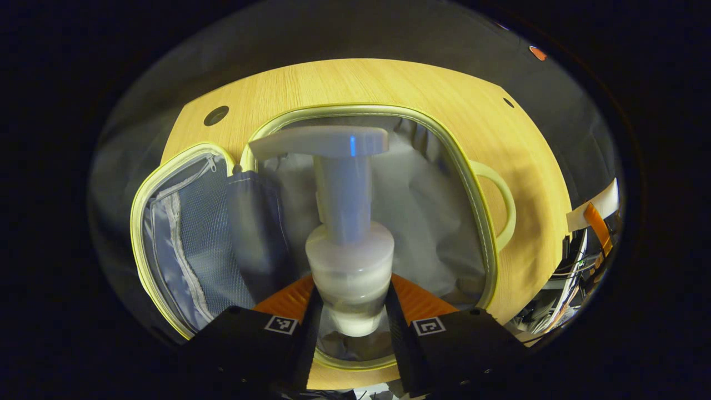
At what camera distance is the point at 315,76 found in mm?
285

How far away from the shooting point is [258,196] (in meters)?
0.158

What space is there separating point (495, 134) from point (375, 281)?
0.496 m

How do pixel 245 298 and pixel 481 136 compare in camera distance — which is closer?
pixel 245 298

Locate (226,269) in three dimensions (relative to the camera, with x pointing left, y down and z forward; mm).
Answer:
(150, 87, 155)

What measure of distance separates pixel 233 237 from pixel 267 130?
0.441 feet

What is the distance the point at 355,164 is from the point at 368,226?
0.125ft

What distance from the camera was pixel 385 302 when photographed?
0.371 feet

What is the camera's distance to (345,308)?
0.098 metres

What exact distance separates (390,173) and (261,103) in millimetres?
286

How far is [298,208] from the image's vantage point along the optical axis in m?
0.205

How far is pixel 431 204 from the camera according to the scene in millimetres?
213

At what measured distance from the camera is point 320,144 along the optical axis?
0.061 metres

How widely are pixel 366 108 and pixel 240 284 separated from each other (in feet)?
0.900

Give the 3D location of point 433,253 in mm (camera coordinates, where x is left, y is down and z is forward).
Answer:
(-100, 71, 202)

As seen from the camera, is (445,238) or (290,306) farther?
(445,238)

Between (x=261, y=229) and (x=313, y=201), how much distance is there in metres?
0.079

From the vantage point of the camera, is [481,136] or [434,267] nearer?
[434,267]

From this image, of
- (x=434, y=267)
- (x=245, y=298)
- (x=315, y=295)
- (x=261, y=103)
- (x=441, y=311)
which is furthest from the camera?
(x=261, y=103)

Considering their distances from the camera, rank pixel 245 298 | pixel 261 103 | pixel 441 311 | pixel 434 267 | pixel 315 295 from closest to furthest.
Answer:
pixel 441 311
pixel 315 295
pixel 245 298
pixel 434 267
pixel 261 103

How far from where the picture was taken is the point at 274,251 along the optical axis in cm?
15.2

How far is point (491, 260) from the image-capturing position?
0.524ft

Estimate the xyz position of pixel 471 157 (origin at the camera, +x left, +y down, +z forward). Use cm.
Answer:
(-22.9, -10.3, 28.4)
